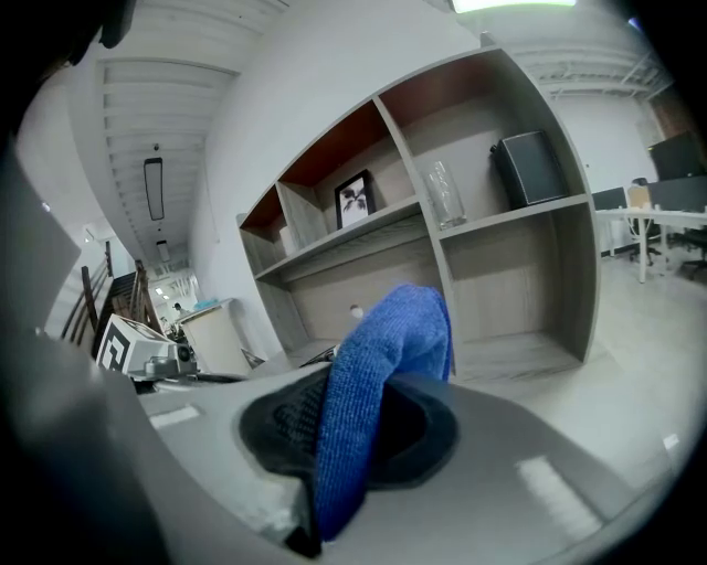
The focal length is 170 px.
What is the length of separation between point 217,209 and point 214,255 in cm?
55.1

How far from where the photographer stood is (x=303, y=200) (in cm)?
44.8

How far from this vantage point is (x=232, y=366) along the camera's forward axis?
0.98 metres

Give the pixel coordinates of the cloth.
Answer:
(381, 375)

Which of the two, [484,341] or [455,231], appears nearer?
[455,231]

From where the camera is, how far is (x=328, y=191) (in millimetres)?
470

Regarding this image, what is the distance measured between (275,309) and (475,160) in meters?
0.78

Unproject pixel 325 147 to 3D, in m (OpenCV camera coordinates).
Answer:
(-0.068, -0.312, 0.319)

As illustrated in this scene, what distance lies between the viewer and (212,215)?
1257mm

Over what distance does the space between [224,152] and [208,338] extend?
1.37m

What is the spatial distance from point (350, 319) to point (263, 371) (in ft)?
1.27

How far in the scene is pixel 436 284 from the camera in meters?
0.38

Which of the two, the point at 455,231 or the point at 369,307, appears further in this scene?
the point at 369,307

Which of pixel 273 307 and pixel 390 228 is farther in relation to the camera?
pixel 273 307

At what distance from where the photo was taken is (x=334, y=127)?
26.3 centimetres

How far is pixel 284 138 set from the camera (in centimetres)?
53.0

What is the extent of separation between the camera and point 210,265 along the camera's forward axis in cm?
167.3

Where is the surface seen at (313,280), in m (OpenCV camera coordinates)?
(-0.157, -0.005, 0.613)
